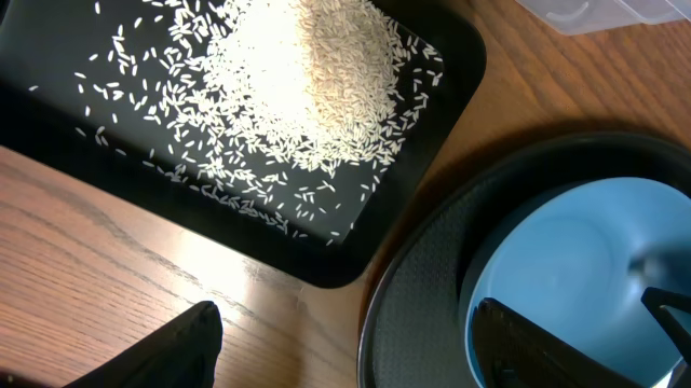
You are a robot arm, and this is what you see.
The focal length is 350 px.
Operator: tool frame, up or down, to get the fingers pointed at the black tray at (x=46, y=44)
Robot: up
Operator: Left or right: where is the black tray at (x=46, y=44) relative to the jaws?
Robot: left
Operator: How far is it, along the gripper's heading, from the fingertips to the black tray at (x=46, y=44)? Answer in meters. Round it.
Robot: approx. 0.16m
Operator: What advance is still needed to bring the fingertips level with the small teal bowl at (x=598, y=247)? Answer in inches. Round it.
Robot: approx. 7in
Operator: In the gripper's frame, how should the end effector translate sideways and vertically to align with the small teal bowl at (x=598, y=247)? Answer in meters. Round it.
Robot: 0.21m right and 0.10m down
